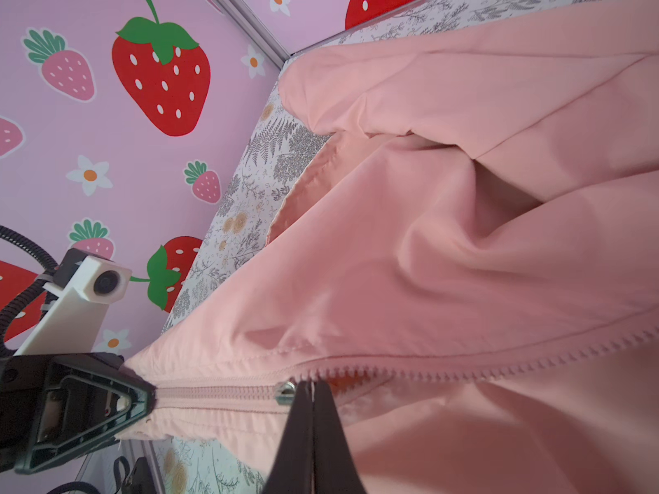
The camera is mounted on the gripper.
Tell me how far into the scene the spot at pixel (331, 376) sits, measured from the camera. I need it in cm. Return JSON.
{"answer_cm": 12}
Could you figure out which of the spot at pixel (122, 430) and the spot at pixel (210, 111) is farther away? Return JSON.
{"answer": "spot at pixel (210, 111)"}
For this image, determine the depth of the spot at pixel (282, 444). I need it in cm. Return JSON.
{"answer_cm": 7}
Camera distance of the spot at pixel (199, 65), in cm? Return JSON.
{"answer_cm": 54}
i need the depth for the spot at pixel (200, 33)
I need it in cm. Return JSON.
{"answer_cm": 53}
